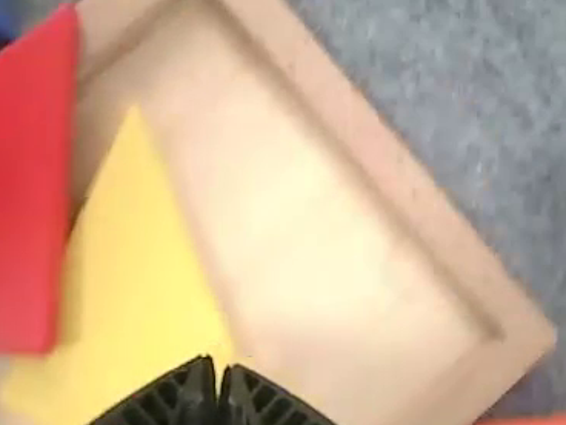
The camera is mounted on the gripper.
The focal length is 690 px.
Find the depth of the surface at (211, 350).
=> Roughly 148 mm.
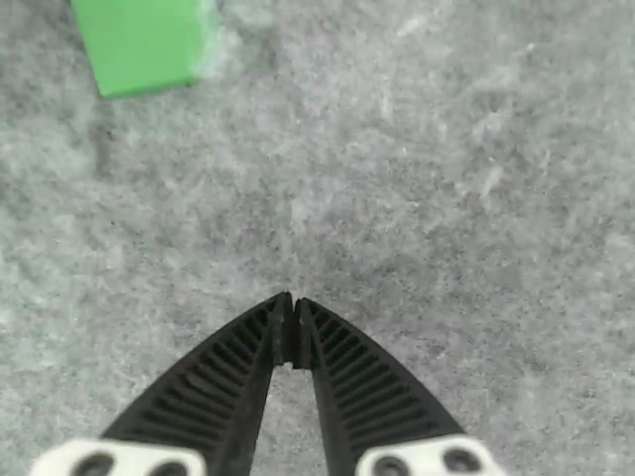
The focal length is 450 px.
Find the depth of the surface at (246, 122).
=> Roughly 132 mm.
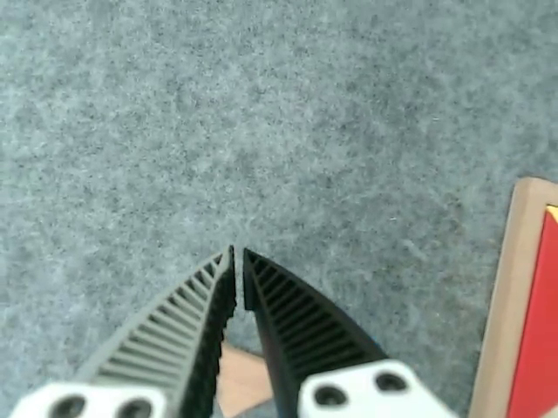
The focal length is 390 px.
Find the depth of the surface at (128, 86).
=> Roughly 171 mm.
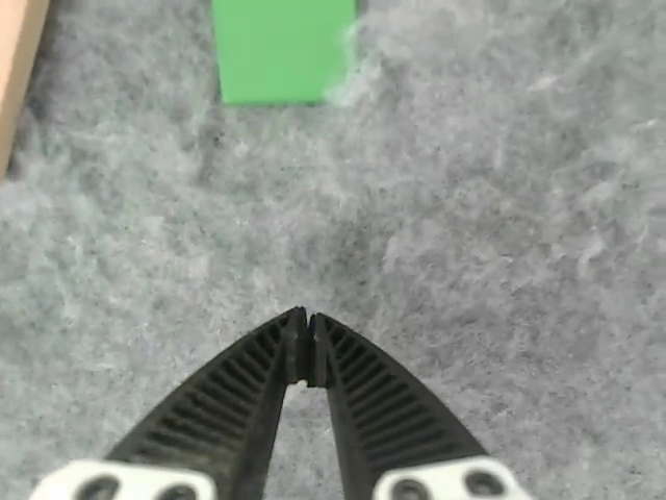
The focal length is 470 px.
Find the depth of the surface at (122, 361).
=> Roughly 139 mm.
